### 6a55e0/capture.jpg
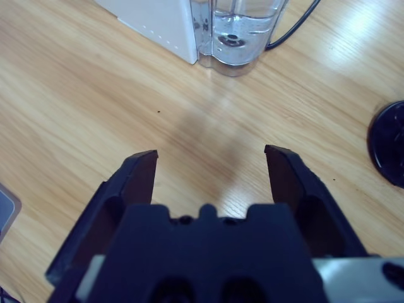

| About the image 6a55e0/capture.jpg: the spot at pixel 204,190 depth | 228 mm |
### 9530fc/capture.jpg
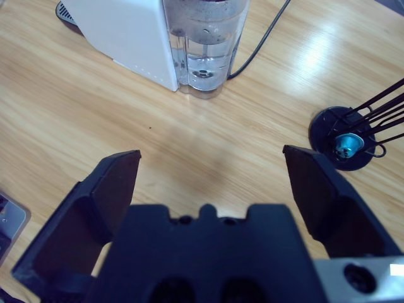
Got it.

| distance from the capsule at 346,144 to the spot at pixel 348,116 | 65 mm |
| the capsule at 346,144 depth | 271 mm |
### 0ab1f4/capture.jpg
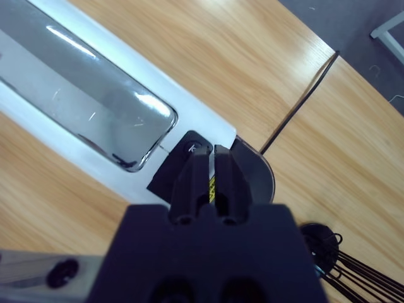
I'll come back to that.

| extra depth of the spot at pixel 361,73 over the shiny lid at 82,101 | 1076 mm |
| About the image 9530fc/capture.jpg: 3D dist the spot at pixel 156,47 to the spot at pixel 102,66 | 152 mm |
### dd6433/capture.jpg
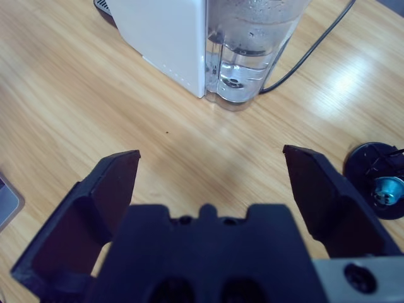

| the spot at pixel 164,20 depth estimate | 201 mm |
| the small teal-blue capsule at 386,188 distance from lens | 226 mm |
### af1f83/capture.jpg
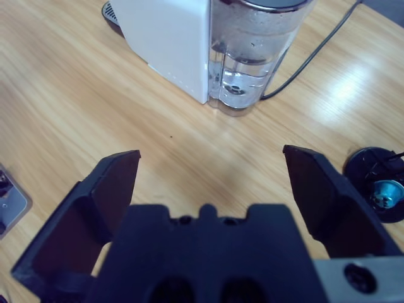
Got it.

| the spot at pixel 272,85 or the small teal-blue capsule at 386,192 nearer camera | the small teal-blue capsule at 386,192 |
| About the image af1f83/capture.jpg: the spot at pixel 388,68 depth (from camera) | 332 mm |
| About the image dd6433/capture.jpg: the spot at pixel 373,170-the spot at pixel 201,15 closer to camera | the spot at pixel 201,15 |
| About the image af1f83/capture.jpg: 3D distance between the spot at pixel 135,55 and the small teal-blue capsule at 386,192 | 431 mm |
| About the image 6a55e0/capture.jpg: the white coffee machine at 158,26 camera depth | 204 mm |
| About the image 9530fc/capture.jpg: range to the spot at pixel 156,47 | 230 mm |
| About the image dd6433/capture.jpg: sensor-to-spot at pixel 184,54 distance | 226 mm |
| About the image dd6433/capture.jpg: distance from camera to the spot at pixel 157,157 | 267 mm |
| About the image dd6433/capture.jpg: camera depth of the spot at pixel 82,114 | 281 mm |
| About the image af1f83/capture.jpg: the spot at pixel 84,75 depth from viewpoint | 316 mm |
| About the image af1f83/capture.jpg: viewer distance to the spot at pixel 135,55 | 330 mm |
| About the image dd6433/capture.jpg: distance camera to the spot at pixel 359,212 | 67 mm |
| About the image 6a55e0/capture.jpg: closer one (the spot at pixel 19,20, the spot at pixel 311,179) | the spot at pixel 311,179 |
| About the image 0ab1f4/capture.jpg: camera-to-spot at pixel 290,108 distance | 361 mm |
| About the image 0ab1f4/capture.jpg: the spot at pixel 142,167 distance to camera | 118 mm |
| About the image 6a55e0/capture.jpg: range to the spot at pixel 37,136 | 240 mm |
